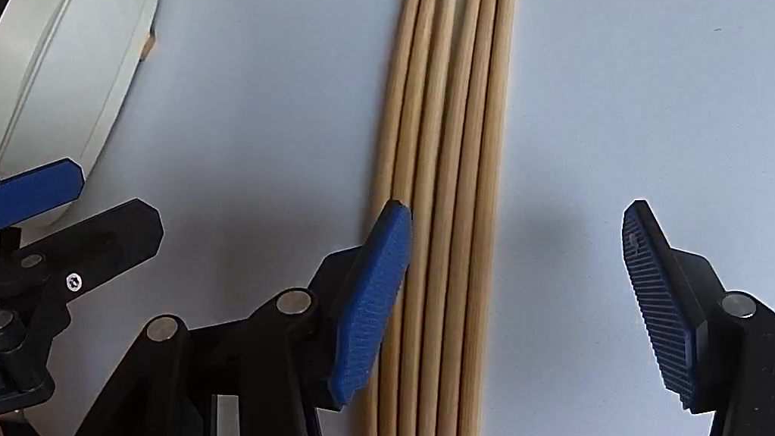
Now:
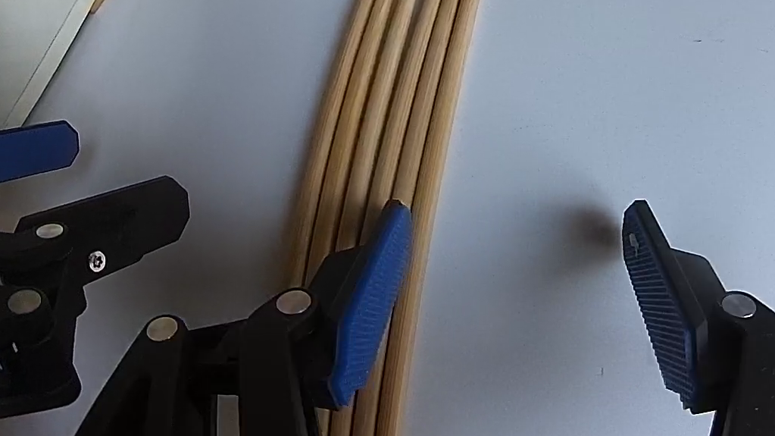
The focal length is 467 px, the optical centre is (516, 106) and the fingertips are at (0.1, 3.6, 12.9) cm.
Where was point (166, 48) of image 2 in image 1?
[220, 86]
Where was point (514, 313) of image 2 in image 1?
[567, 298]
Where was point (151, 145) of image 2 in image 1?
[213, 177]
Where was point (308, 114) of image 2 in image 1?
[369, 135]
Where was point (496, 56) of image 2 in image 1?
[536, 64]
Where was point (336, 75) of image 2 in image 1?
[390, 97]
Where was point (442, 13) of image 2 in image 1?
[480, 28]
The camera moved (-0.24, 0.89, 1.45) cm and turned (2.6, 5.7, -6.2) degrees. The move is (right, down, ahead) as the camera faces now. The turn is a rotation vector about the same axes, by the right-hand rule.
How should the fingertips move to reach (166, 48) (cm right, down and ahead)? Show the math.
In image 1: (220, 86)
Lens distortion: too large to triangulate
Depth ≈ 17.2 cm
Right of the camera ≈ -16.4 cm
Down from the camera ≈ -2.7 cm
Offset = (right, down, depth) - fingertips = (-16.4, -2.7, 17.2) - (0.1, 3.6, 12.9) = (-16.5, -6.3, 4.3) cm
Between the fingers? no
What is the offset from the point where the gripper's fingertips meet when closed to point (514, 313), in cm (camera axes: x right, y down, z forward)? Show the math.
In image 1: (567, 298)
Lens distortion: too large to triangulate
Depth ≈ 11.8 cm
Right of the camera ≈ -0.1 cm
Down from the camera ≈ 5.6 cm
Offset = (right, down, depth) - fingertips = (-0.1, 5.6, 11.8) - (0.1, 3.6, 12.9) = (-0.2, 2.0, -1.1) cm
Between the fingers? maybe
